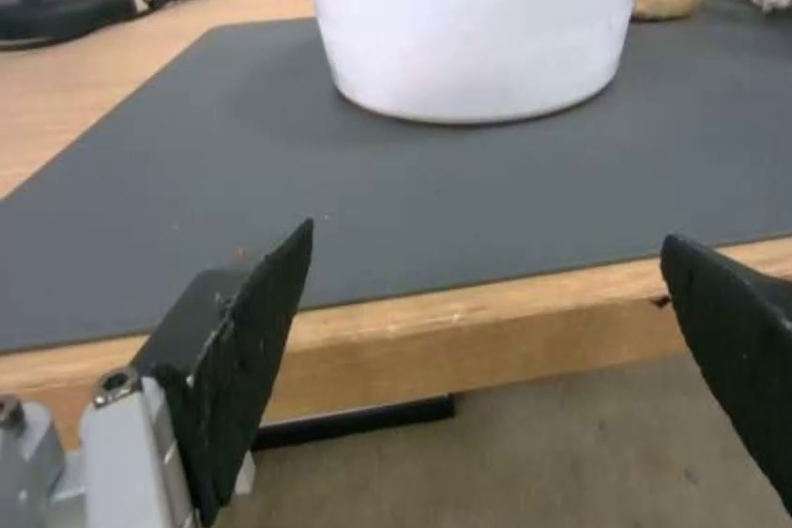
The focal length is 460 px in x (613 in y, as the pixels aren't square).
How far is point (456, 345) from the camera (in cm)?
15.2
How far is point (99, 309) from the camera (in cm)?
15.1
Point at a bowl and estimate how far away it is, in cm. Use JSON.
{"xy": [479, 13], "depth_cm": 21.1}
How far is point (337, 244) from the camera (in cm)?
17.5
